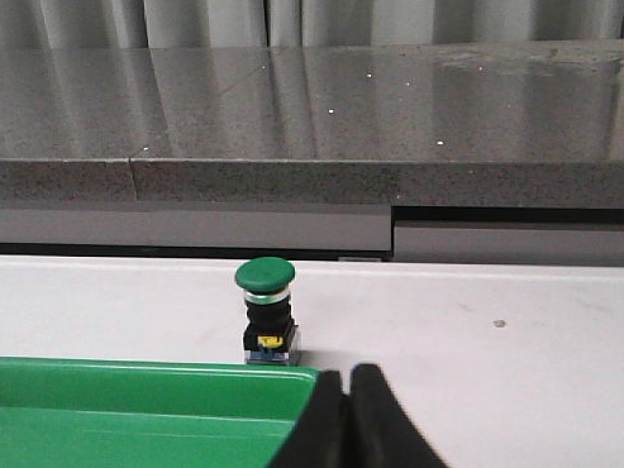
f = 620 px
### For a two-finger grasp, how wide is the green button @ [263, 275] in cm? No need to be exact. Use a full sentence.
In reality, the green button @ [263, 275] is 4 centimeters wide.

